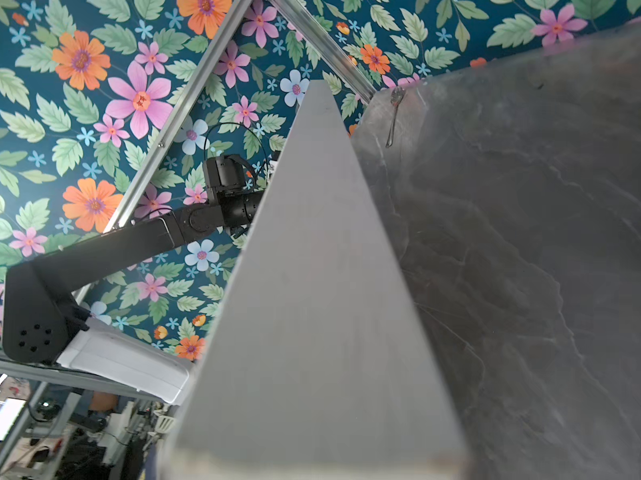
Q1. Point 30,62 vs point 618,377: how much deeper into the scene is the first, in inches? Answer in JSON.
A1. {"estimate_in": 12.4}

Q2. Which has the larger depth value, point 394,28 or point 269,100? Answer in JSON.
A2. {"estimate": "point 269,100"}

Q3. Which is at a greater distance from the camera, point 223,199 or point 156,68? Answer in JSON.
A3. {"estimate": "point 156,68"}

